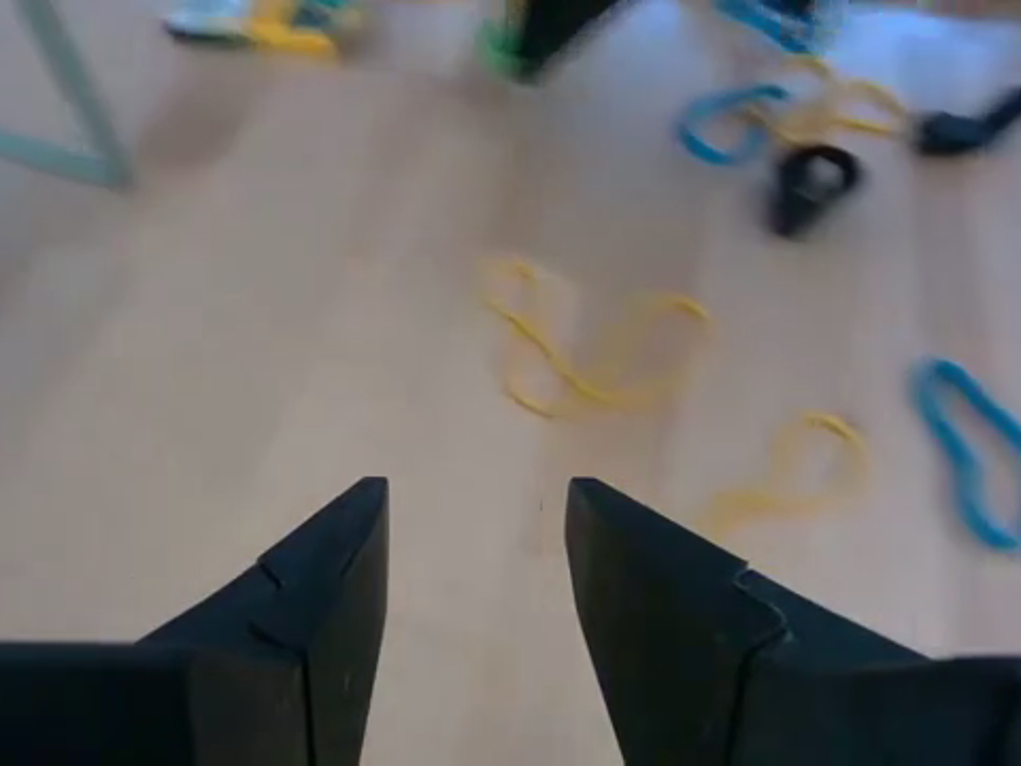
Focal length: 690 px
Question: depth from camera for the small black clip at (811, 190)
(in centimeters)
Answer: I'd say 31.3 cm.

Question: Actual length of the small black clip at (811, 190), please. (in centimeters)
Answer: I'd guess 4.7 cm.

